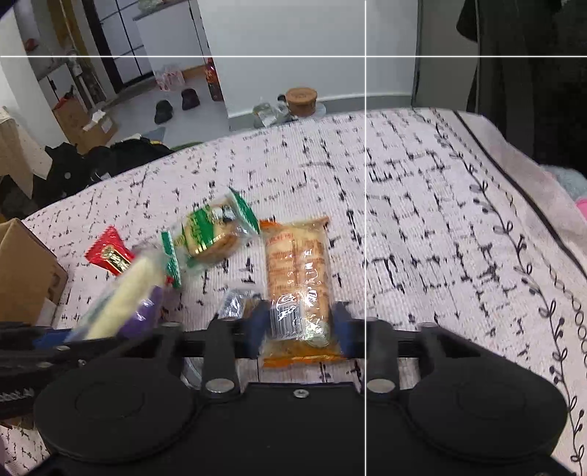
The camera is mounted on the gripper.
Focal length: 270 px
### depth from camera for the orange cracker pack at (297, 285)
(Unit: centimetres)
~16.0 cm

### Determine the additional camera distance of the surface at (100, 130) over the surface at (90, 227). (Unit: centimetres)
~108.2 cm

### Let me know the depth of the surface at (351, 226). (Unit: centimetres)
~19.4 cm

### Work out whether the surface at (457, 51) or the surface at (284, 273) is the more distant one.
The surface at (457, 51)

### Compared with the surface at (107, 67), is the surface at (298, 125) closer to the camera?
Yes

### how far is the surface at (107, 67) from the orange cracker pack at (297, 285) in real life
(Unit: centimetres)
~337.3 cm

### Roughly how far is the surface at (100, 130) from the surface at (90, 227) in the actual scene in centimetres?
~168.9 cm

